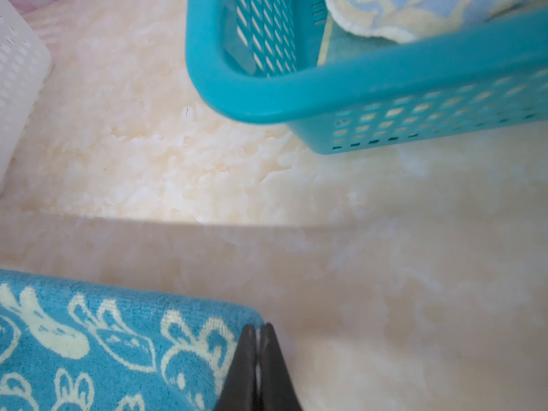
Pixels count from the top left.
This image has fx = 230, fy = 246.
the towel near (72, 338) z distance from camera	14.1cm.
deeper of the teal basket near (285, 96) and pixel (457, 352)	Pixel (457, 352).
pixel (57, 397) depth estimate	15.7cm.
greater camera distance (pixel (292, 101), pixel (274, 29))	Pixel (274, 29).
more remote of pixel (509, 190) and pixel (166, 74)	Pixel (166, 74).
